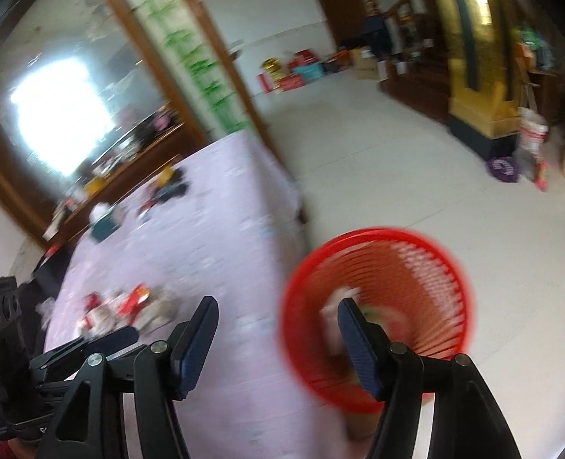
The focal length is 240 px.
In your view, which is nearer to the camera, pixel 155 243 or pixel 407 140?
pixel 155 243

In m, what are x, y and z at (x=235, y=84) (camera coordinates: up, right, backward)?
(0.578, -0.183, -0.790)

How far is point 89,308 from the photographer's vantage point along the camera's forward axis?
0.333 m

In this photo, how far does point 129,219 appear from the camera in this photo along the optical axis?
2.140 ft

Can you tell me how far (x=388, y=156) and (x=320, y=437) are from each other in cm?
173.0

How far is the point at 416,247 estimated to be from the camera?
0.819ft

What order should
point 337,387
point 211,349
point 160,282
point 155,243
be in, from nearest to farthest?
point 337,387 < point 211,349 < point 160,282 < point 155,243

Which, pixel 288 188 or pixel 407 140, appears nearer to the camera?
pixel 288 188

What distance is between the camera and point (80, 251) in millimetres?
714

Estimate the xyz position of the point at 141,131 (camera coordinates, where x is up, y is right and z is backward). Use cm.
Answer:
(45.1, -63.2, -85.3)

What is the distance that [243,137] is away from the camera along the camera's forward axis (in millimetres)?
690

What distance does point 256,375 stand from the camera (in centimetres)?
22.8

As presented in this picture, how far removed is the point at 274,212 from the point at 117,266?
1.457 ft

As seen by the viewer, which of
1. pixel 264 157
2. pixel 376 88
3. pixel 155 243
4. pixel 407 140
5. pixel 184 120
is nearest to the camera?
pixel 155 243

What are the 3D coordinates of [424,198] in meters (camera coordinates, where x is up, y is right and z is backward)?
(0.193, 0.846, -1.207)

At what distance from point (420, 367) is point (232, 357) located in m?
0.249

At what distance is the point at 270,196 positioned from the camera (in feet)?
1.656

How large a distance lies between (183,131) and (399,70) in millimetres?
2711

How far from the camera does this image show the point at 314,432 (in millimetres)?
168

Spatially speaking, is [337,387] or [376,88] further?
[376,88]

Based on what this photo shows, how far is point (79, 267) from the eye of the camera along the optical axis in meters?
0.629

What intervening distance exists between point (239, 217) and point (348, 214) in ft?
3.382

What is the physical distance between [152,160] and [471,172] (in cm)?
188.4
